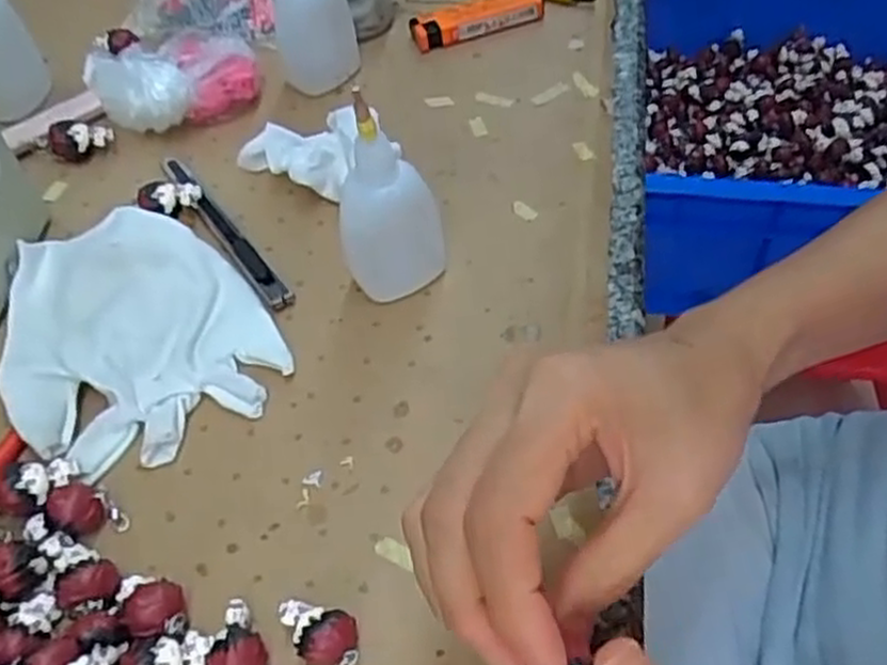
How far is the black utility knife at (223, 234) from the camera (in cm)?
38.6
